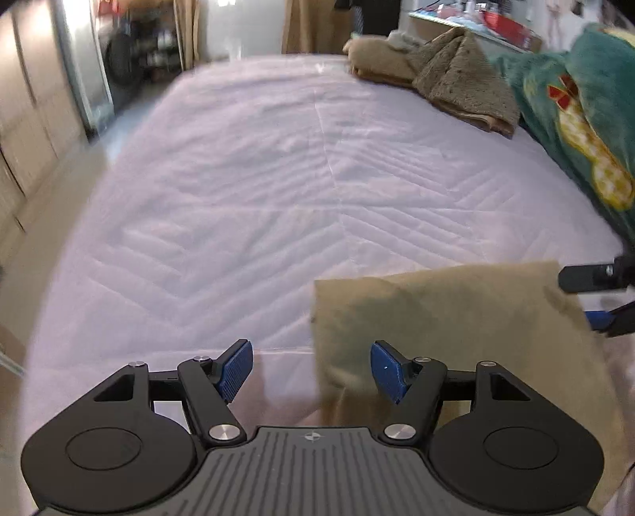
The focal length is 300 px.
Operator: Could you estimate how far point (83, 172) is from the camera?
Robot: 1.28 m or so.
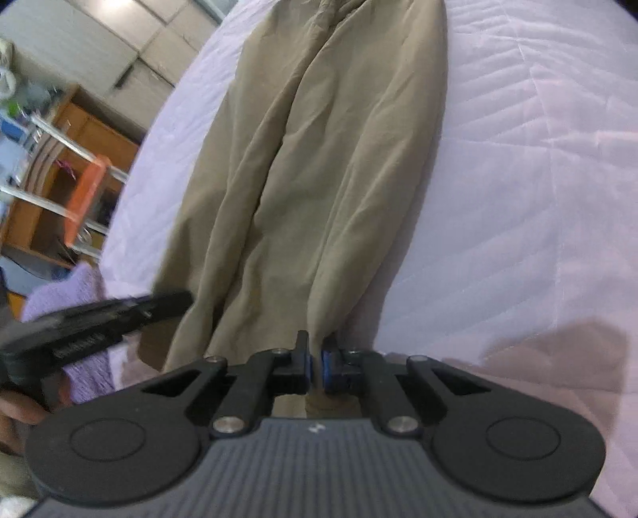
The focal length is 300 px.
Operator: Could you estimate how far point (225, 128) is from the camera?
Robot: 0.24 m or so.
